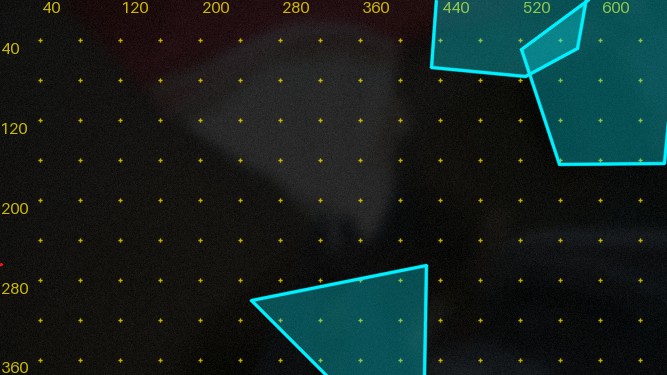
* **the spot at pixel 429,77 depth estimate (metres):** 0.27
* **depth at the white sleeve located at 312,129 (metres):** 0.13
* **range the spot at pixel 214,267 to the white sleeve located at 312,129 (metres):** 0.10
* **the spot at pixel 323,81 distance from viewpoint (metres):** 0.15
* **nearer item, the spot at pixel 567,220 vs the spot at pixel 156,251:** spot at pixel 156,251
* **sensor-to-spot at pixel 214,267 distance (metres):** 0.16
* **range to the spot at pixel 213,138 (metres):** 0.14
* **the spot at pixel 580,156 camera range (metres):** 0.77
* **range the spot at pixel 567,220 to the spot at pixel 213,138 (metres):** 1.15
